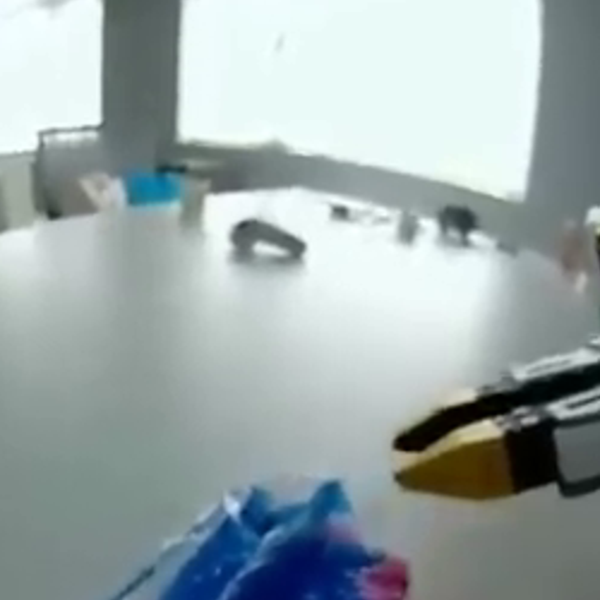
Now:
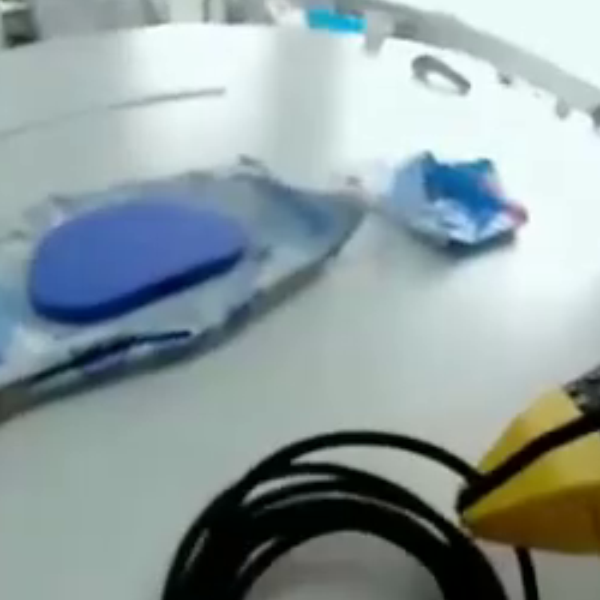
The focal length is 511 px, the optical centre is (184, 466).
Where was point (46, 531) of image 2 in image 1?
out of view
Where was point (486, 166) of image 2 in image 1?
[331, 505]
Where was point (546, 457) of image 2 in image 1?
moved
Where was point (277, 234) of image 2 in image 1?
out of view
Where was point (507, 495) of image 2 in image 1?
moved
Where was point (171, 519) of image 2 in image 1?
out of view
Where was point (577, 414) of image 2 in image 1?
moved
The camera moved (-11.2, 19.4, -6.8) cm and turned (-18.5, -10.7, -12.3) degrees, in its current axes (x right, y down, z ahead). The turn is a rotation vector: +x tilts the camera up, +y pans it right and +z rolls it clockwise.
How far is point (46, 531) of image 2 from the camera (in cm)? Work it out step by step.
Match in image 1: out of view, so can't triangulate
Depth by eye ≈ 15.6 cm
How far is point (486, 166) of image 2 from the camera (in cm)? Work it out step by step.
Match in image 1: (331, 505)
Lens distortion: too large to triangulate
Depth by eye ≈ 29.1 cm
